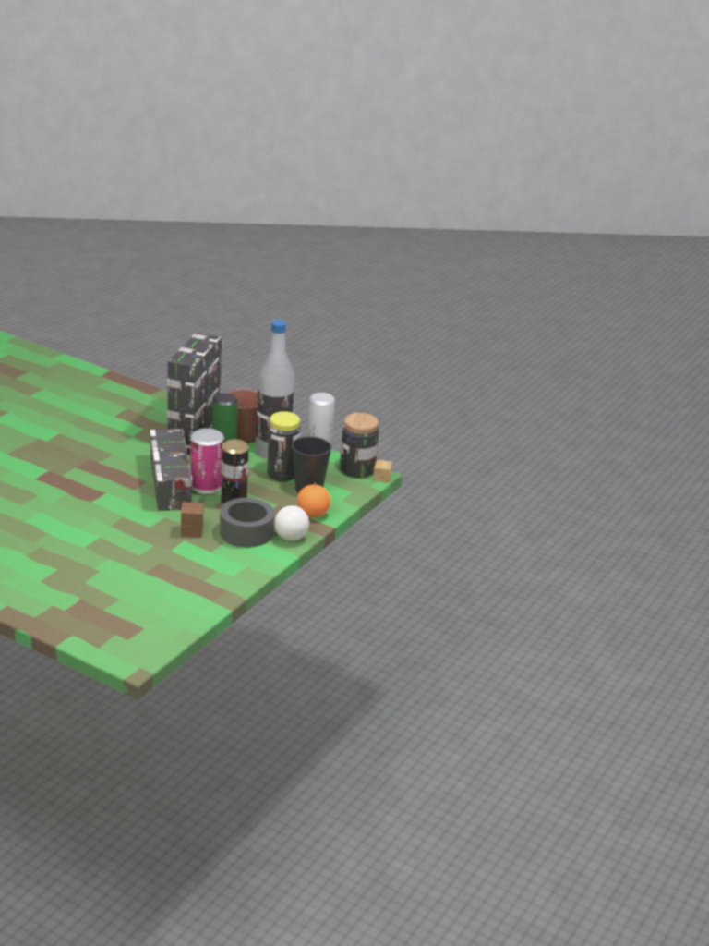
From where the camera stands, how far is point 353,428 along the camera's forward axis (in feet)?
9.554

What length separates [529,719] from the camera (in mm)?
3358

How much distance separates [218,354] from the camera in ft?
9.950

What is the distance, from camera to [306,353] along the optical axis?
504.1 cm

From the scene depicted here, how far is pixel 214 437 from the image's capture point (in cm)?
282.6

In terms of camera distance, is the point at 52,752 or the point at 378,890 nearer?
the point at 378,890

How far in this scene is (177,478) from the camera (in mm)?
2779

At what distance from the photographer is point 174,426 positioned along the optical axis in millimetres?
2982

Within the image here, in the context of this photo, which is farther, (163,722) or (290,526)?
(163,722)

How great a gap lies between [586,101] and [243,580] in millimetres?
4042

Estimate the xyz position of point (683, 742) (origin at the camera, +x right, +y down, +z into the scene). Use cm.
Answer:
(77.5, 63.4, 332.4)

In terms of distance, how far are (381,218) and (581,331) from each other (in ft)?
4.102

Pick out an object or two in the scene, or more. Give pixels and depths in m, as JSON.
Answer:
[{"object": "jar", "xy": [282, 445], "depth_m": 2.885}, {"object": "cup", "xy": [310, 461], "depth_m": 2.836}]

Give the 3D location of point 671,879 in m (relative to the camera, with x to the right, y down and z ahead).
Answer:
(0.660, 0.846, 2.937)

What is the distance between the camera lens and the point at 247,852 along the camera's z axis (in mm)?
2924

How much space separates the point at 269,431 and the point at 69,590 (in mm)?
570

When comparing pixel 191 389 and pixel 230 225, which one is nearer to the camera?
pixel 191 389

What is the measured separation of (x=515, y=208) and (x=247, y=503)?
12.476 ft
